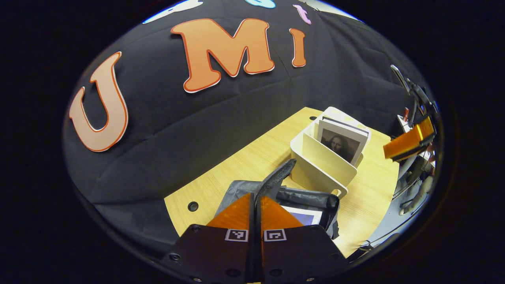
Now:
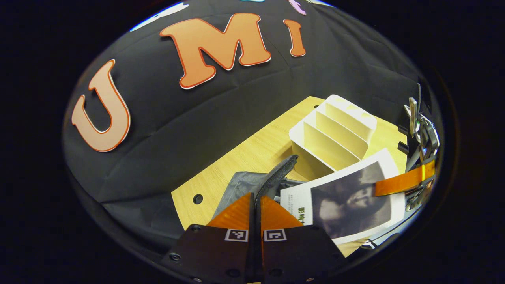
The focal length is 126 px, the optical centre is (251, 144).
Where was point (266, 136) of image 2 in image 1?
[263, 145]
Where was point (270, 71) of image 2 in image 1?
[272, 80]
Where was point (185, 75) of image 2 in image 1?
[190, 77]
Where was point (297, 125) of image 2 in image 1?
[298, 135]
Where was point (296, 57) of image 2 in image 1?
[297, 67]
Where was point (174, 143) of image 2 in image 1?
[171, 149]
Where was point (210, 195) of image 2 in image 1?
[206, 203]
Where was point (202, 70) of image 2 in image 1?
[208, 75]
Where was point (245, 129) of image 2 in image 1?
[243, 137]
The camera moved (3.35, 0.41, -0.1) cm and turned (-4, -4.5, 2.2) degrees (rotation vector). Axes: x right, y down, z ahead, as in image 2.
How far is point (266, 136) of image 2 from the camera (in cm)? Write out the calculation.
Same point in image 1: (263, 145)
Lens distortion: small
With the camera's turn undone = (263, 145) rotated by (4, 4.5, -2.2) degrees = (273, 135)
Shift in x = 273 - 266 = 7 px, too small to triangulate
Depth ≈ 64.7 cm
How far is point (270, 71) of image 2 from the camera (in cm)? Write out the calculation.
Same point in image 1: (272, 80)
Lens distortion: too large to triangulate
Depth ≈ 46.9 cm
